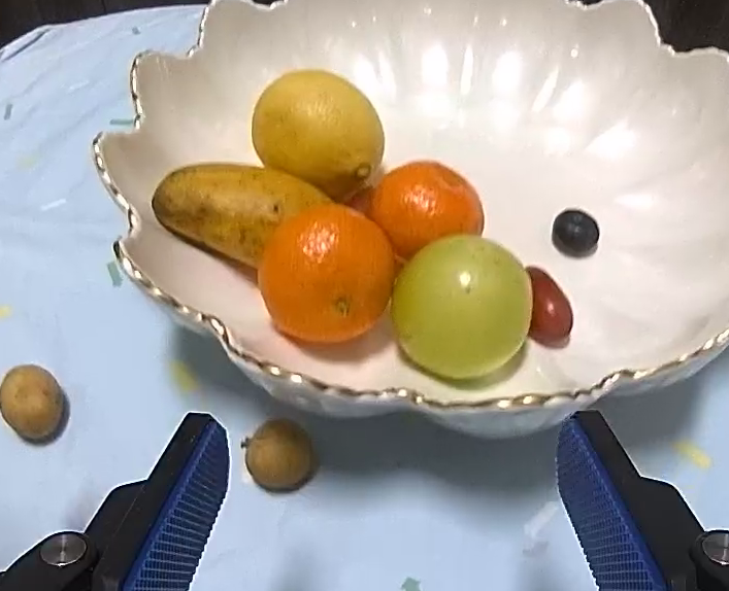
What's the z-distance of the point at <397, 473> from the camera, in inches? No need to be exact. 8 in
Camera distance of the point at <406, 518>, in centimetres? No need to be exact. 20 cm
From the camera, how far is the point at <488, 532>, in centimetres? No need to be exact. 19 cm
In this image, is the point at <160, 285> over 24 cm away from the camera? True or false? False
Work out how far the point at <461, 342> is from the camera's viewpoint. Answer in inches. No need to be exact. 8 in
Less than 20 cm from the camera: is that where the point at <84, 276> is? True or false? False
